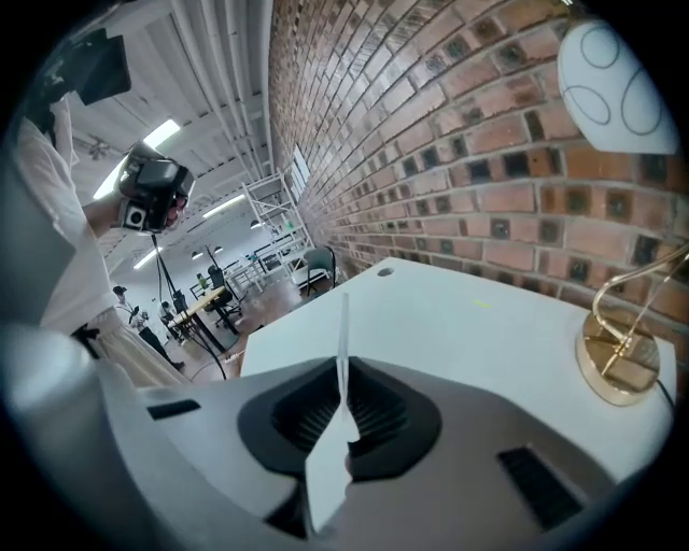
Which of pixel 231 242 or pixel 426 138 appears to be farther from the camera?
pixel 231 242

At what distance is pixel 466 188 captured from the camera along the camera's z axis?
28.4 cm

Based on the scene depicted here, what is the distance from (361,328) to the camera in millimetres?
345

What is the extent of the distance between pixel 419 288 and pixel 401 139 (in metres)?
0.41

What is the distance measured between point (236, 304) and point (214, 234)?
2208 mm

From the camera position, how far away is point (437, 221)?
407mm

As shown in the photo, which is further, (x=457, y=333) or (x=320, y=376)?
(x=457, y=333)

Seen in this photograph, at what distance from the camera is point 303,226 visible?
2524 mm

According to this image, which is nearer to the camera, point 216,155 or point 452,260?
point 452,260

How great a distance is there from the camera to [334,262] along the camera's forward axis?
1202 mm

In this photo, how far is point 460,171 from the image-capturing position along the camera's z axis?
27.5cm

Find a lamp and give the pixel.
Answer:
(616, 365)

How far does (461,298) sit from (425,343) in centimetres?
13.6

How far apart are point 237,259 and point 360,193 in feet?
15.76

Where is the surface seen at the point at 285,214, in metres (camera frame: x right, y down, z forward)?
(-1.085, -1.123, 2.908)

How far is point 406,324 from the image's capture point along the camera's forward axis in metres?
0.30

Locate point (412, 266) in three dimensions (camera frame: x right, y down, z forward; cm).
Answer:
(22.7, -2.2, 49.7)

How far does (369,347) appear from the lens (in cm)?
29.1
